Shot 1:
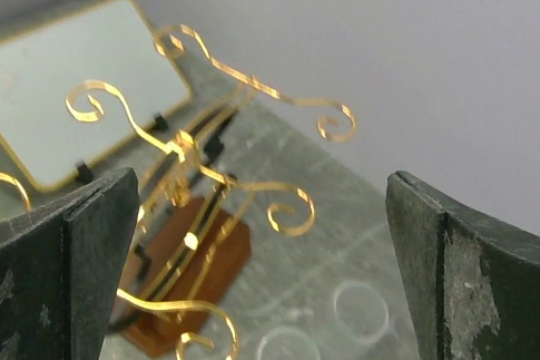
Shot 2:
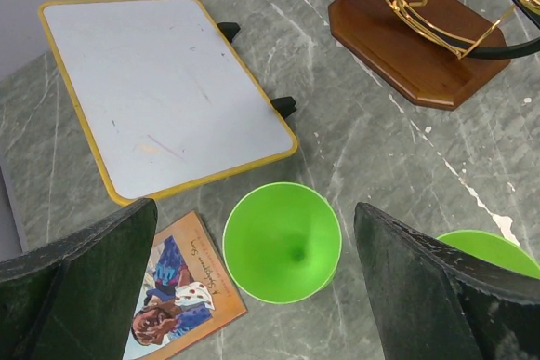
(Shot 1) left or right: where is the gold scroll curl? left
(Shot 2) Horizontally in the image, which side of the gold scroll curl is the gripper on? left
